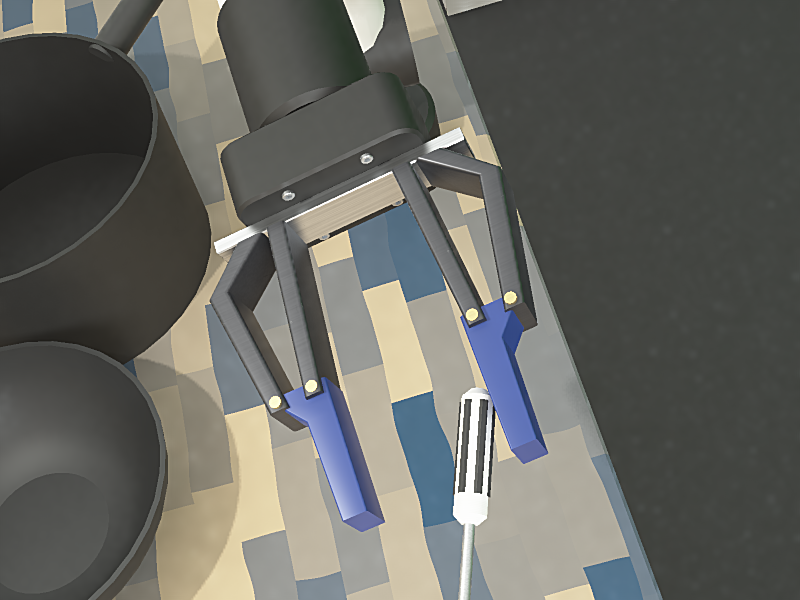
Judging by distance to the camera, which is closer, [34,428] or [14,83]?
[34,428]

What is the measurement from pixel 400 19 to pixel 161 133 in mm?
157

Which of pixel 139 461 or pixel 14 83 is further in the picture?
pixel 14 83

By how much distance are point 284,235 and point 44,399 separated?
310 millimetres

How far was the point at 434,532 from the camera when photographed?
654mm

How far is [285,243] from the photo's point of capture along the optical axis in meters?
0.465

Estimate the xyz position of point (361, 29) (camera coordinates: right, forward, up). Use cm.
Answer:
(-2.2, 69.3, 15.7)

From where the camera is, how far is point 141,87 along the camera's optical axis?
752 mm

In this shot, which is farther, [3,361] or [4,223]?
[4,223]

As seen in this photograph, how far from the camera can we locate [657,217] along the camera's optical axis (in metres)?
1.536

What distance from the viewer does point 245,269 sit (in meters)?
0.471

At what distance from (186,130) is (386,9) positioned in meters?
0.214

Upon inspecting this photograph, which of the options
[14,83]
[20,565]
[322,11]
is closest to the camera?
[322,11]

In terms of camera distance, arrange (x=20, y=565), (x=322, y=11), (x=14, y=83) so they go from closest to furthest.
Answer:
1. (x=322, y=11)
2. (x=20, y=565)
3. (x=14, y=83)

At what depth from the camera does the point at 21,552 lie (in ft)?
2.253

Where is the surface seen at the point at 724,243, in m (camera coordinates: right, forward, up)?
(0.406, 1.497, 0.071)

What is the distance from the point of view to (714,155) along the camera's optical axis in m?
1.576

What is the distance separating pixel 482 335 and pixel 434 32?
0.489 m

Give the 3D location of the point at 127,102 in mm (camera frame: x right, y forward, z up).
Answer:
(-181, 792, 131)

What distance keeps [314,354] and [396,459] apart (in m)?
0.251

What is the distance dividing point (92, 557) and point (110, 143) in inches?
12.11

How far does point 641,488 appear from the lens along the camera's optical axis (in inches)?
52.58

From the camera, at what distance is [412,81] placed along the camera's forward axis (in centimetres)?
73.1
